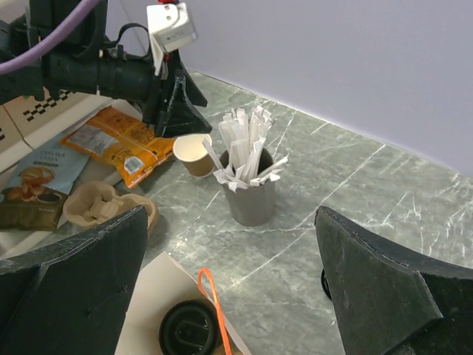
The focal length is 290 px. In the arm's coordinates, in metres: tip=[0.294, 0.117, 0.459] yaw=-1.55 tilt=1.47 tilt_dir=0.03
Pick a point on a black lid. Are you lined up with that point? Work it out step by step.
Black lid: at (189, 332)
Going straight down, the gripper lands at: (270, 325)
Error right in the picture ≈ -0.112 m
Error up in the picture ≈ -0.023 m
Picture right, in the arm's axes = (cos(yaw), sin(yaw)) = (cos(-1.55), sin(-1.55)) = (0.021, -1.000)
Picture up, in the arm's axes = (-sin(yaw), cos(yaw)) = (1.000, 0.021)
Move = error right × picture right + error up × picture up = -0.112 × (0.021, -1.000) + (-0.023) × (1.000, 0.021) = (-0.025, 0.112) m
Goal = tip + move = (0.294, 0.117) + (-0.025, 0.112) = (0.269, 0.229) m
Distance to move = √((-0.025)² + 0.112²) = 0.115 m
Lined up (within 0.02 m)? 0.115 ≥ 0.02, so no
